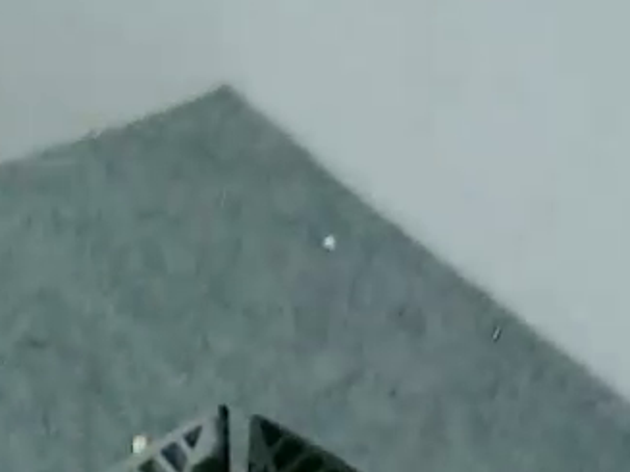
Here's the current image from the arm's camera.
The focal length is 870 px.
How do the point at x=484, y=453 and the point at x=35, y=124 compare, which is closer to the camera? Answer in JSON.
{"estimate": "point at x=484, y=453"}
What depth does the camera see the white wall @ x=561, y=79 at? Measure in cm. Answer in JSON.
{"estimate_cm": 39.4}
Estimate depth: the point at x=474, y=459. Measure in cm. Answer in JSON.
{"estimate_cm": 37.6}
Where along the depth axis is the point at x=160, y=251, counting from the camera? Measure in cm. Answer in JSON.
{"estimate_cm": 42.6}
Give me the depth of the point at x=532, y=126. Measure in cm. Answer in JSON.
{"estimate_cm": 41.2}
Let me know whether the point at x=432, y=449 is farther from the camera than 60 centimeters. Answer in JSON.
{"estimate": false}
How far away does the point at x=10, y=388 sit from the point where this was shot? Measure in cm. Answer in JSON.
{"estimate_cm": 34.7}
